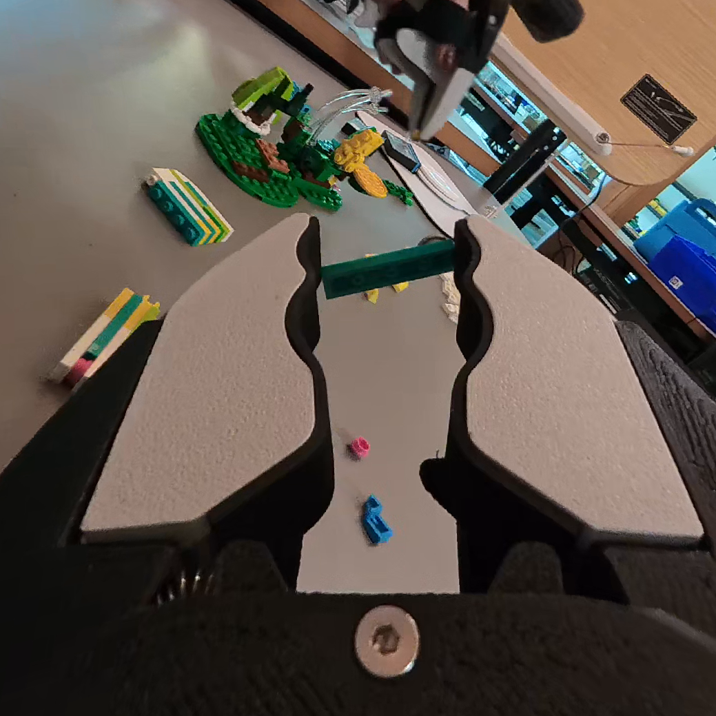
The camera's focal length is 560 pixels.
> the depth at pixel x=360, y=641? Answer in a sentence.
I'd estimate 0.056 meters.
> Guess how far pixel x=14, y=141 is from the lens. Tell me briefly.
About 0.207 meters.
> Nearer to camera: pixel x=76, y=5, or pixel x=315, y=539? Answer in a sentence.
The closer one is pixel x=315, y=539.
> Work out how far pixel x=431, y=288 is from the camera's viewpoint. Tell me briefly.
Close to 0.405 meters.
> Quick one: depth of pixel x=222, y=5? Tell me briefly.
Approximately 0.537 meters.
